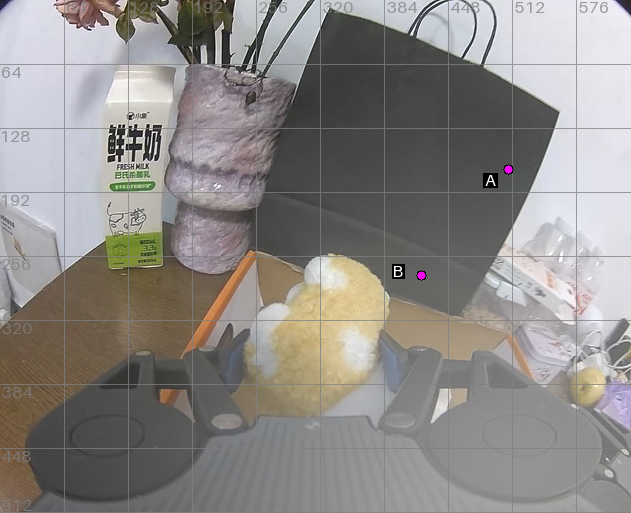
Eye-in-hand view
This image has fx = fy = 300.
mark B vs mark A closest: mark A
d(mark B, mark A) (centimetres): 14.4
